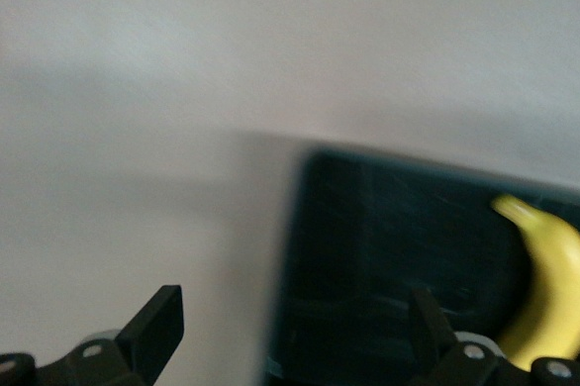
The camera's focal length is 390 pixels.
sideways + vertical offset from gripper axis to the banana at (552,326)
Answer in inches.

right: 7.6 / down: 3.0

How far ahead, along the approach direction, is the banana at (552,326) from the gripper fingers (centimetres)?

12.7

